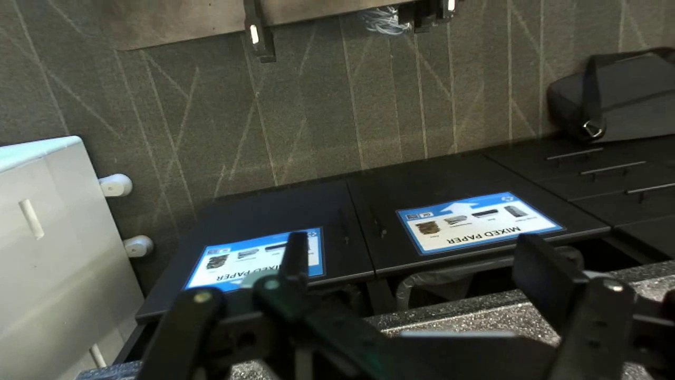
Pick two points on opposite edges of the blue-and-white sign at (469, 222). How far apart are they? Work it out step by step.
True span ~ 26.6 cm
Edges: (409, 233), (536, 211)
Span in pixels = sqrt((536 - 409)**2 + (233 - 211)**2) = 129 px
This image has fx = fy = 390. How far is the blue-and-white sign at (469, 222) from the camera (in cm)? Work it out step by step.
Depth = focal length * true span / span in pixels = 390 * 26.6 / 129 = 80.4 cm
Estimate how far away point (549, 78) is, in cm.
123.5
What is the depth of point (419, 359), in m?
0.077
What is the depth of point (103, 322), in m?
1.149
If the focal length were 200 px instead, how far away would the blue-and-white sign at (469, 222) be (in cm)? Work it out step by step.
Depth = focal length * true span / span in pixels = 200 * 26.6 / 129 = 41.2 cm
